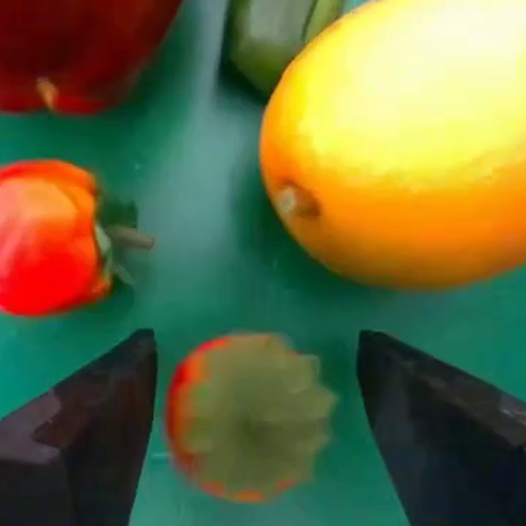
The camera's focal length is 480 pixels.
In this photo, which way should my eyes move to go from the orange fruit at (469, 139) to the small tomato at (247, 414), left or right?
left
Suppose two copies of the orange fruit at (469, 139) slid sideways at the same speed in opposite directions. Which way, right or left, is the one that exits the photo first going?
right
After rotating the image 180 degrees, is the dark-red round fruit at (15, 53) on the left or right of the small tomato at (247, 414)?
right
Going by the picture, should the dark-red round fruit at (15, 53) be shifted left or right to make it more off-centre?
left
